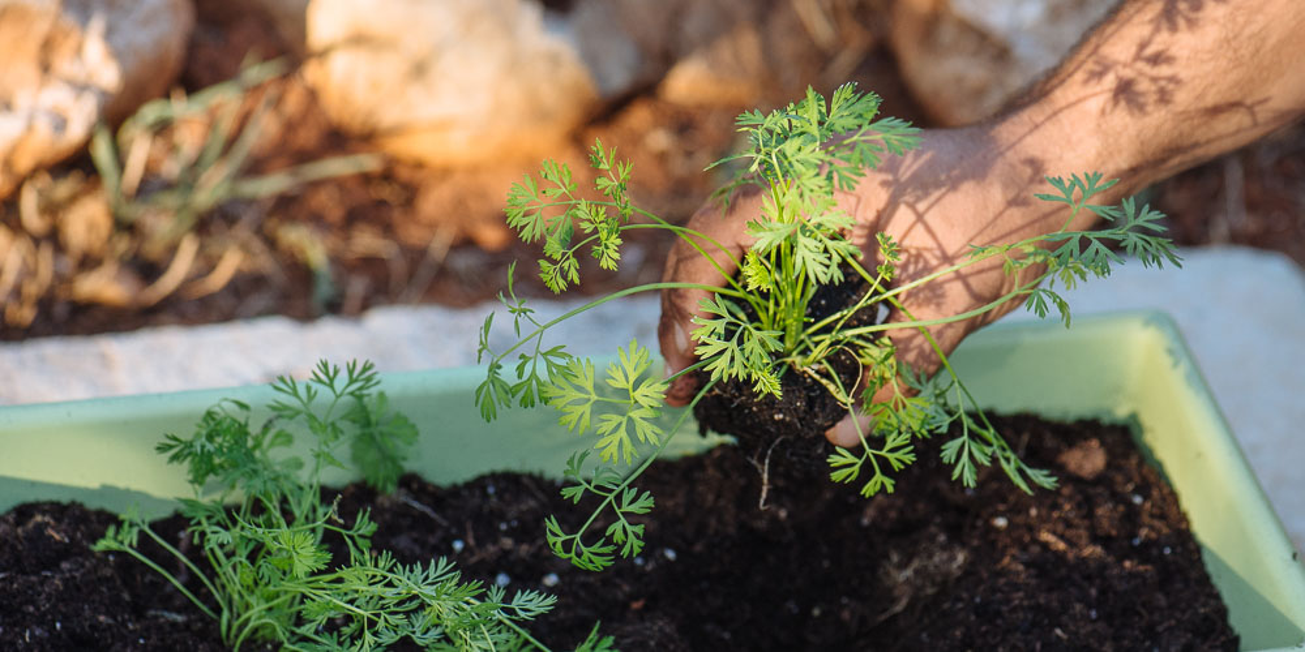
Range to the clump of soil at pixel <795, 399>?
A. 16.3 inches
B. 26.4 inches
B

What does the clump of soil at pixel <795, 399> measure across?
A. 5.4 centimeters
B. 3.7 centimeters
A

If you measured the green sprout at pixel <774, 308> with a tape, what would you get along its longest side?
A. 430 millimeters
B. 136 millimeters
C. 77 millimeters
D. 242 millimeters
D

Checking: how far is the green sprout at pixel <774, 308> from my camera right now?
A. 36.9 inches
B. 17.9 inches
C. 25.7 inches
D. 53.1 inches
C

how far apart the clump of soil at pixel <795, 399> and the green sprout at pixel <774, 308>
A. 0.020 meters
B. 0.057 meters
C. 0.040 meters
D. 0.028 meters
C

